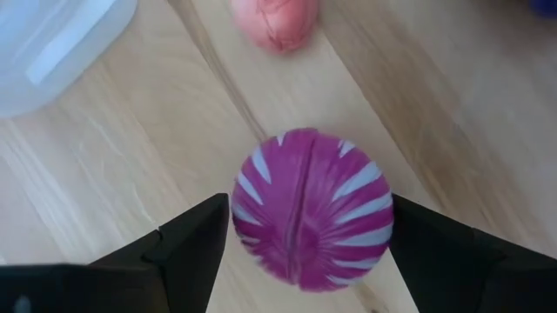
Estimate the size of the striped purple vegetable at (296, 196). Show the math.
True size ≈ 5.1 cm
Endpoints: (248, 159), (378, 259)
Size in pixels = √((378 - 248)² + (259 - 159)²) = 164 px
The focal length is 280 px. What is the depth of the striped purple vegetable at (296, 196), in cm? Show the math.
Distance = focal length · true size / size in pixels = 280 · 5.1 / 164 = 8.7 cm
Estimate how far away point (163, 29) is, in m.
0.127
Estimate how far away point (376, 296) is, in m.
0.118
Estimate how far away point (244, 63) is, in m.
0.119
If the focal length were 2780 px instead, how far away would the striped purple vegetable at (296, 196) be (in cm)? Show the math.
Distance = focal length · true size / size in pixels = 2780 · 5.1 / 164 = 86.5 cm
